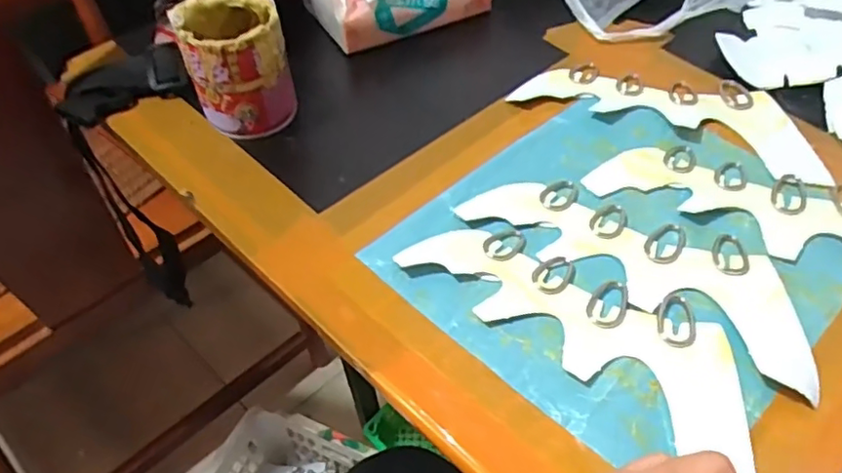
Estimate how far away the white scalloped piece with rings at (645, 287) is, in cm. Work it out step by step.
Opposite edges: (454, 207), (819, 400)
Real size ≈ 24.2 cm
Size in the image = √((819 − 454)² + (400 − 207)²) = 413 px
Focal length ≈ 610 px
Depth = focal length × real size / size in the image = 610 × 24.2 / 413 = 35.7 cm
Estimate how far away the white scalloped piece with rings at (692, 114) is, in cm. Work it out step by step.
Opposite edges: (512, 91), (835, 184)
Real size ≈ 24.1 cm
Size in the image = √((835 − 512)² + (184 − 91)²) = 336 px
Depth = focal length × real size / size in the image = 610 × 24.1 / 336 = 43.8 cm
